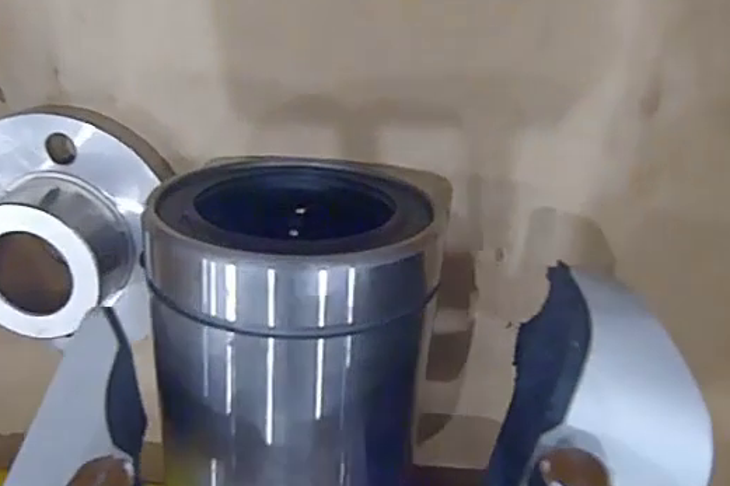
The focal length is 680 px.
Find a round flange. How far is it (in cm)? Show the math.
Position in the image: (42, 199)
Edge pixels: (34, 337), (65, 108)
Size in the image = √((65 − 34)² + (337 − 108)²) = 231 px
Physical size ≈ 4.7 cm
Distance = focal length × physical size / size in the image = 680 × 4.7 / 231 = 13.8 cm
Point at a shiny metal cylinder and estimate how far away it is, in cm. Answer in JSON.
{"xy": [292, 280], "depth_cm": 9.3}
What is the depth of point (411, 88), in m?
0.125
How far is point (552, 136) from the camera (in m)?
0.125
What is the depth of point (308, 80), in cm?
12.7
